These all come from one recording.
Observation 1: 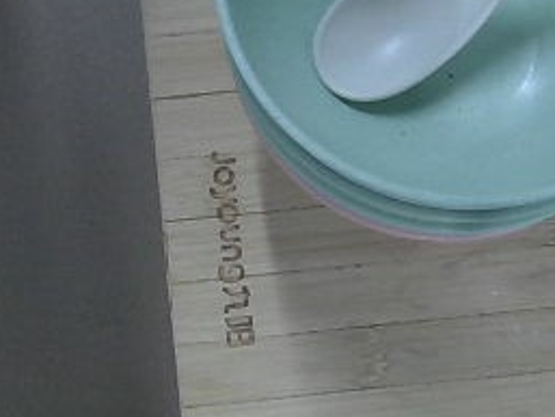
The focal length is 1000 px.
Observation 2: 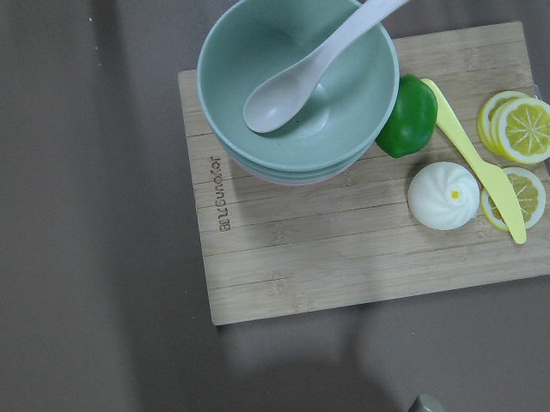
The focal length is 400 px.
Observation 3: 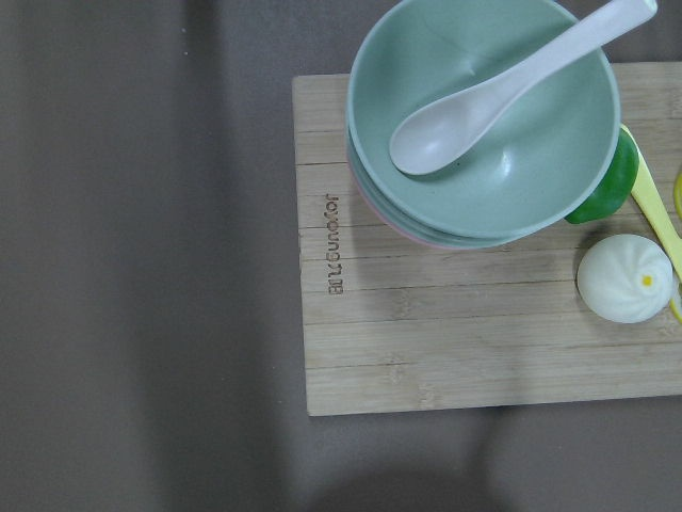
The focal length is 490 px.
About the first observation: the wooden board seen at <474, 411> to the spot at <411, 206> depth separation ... 0.09 metres
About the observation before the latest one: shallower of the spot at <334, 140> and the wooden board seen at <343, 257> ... the spot at <334, 140>
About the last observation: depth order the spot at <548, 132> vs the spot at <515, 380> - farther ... the spot at <515, 380>
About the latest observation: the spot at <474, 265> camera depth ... 0.35 metres
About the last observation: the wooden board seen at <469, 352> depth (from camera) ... 0.35 metres
